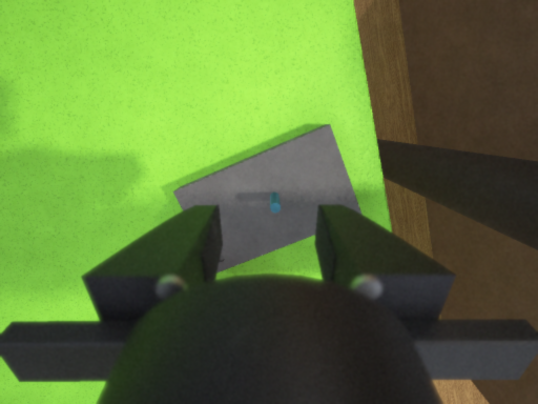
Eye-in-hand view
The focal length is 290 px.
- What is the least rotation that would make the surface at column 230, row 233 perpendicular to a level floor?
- 90°
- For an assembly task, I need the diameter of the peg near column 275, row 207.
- 0.3 in
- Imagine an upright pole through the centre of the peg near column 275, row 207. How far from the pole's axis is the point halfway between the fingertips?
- 0.9 in
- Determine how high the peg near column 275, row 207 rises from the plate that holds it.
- 1.4 in
